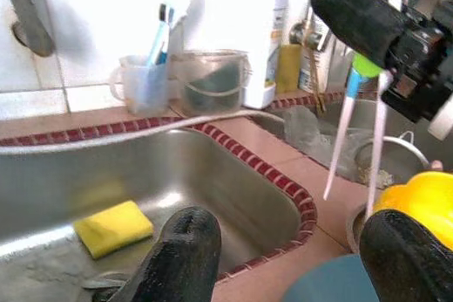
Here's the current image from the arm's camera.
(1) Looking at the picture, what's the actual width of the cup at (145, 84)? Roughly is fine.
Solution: roughly 9 centimeters
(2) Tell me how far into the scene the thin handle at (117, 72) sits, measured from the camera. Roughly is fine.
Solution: roughly 54 centimeters
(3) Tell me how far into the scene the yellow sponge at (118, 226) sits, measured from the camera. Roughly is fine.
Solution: roughly 52 centimeters
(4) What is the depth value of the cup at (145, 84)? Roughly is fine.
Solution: roughly 52 centimeters
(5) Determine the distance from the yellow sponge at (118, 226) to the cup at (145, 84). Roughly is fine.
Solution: roughly 22 centimeters
